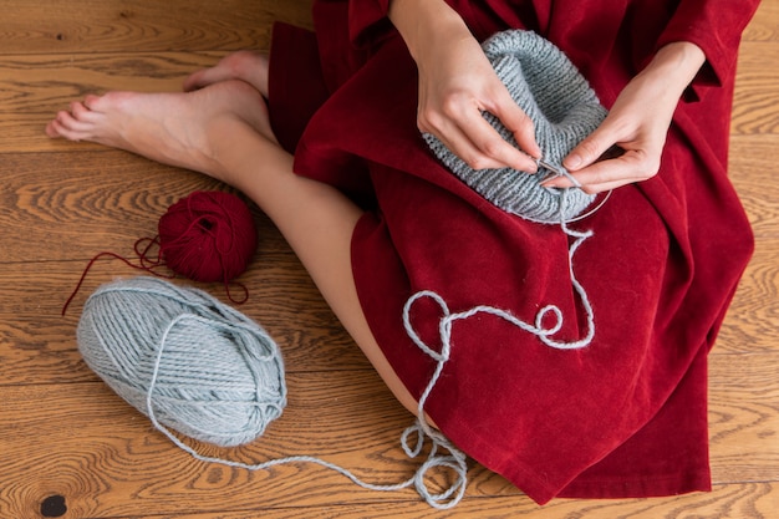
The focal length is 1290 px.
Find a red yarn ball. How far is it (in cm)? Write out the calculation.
Position in the image: (208, 237)
Edge pixels: (159, 238), (256, 235)
Apparent size = √((256 − 159)² + (238 − 235)²) = 97 px
Actual size ≈ 10.1 cm
Distance = focal length × actual size ÷ apparent size = 1290 × 10.1 ÷ 97 = 134.3 cm
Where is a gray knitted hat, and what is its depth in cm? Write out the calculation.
Position in the image: (550, 120)
Edge pixels: (525, 217), (540, 37)
Apparent size = √((540 − 525)² + (217 − 37)²) = 181 px
Actual size ≈ 16.8 cm
Distance = focal length × actual size ÷ apparent size = 1290 × 16.8 ÷ 181 = 119.7 cm
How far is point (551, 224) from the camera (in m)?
1.236
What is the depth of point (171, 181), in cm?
143.0
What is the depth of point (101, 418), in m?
1.301
